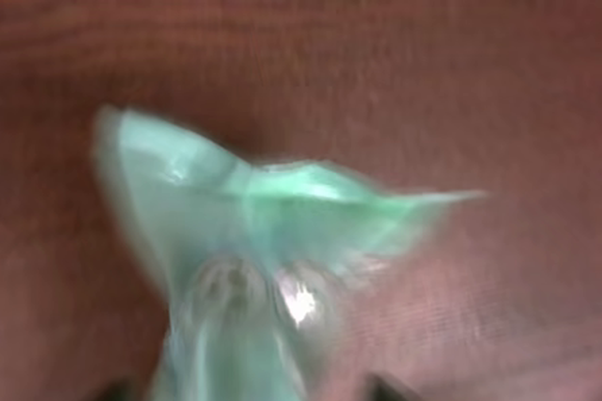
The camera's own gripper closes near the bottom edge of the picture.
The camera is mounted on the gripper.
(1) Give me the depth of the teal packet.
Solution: 15.5 centimetres
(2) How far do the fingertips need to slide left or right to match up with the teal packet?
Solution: Right: 0.3 centimetres
